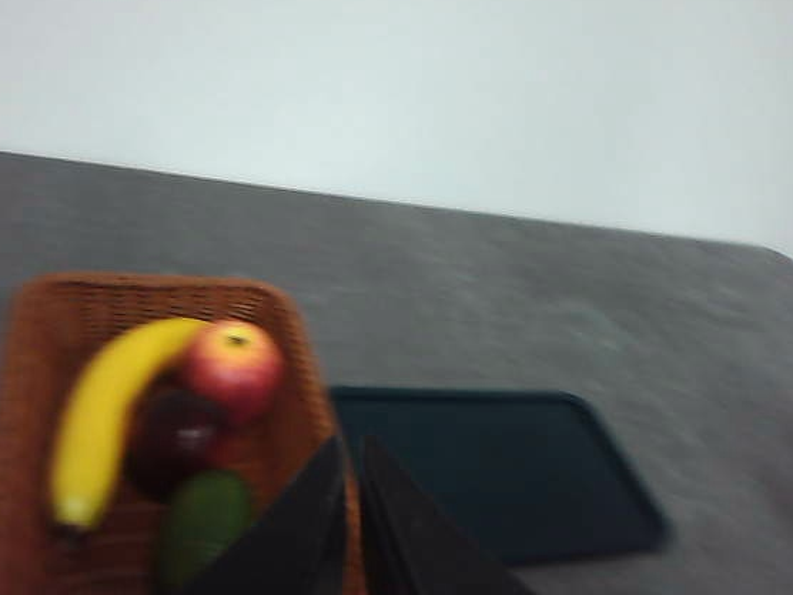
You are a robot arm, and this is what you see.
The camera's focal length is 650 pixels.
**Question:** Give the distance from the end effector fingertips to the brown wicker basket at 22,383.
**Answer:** 32.8 cm

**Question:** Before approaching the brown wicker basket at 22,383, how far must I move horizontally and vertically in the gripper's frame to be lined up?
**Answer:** 19.7 cm left; 11.0 cm down

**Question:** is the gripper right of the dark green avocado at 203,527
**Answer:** Yes

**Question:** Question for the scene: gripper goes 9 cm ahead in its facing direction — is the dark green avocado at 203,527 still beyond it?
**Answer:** Yes

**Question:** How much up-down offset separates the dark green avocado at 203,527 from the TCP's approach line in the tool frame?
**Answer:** 16.0 cm down

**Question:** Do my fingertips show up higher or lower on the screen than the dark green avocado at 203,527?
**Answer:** Higher

